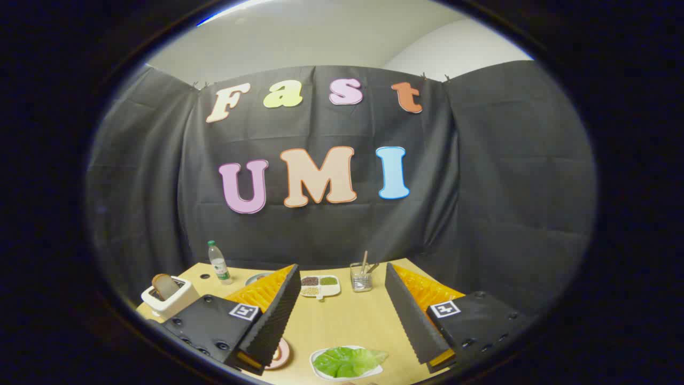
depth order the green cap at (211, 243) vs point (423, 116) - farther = point (423, 116)
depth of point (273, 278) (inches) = 4
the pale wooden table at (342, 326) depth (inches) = 15
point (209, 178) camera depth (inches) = 29
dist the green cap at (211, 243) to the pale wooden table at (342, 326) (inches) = 23
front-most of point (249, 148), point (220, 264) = point (220, 264)
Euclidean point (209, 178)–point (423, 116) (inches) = 50
